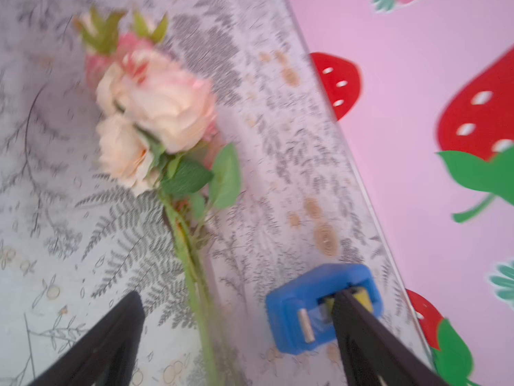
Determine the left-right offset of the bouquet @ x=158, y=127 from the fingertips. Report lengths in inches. About 2.3 in left, I think.
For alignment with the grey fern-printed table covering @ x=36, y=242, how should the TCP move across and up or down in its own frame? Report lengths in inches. Shift 6.3 in left and 1.5 in down.
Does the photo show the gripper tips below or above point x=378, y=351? The gripper tips appear above point x=378, y=351 in the photo.
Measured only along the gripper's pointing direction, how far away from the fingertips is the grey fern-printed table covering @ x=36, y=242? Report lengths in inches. 3.0 in forward.
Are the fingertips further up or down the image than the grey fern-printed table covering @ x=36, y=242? The fingertips are further down in the image.
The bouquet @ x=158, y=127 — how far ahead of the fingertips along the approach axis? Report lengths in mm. 97 mm along the approach axis.
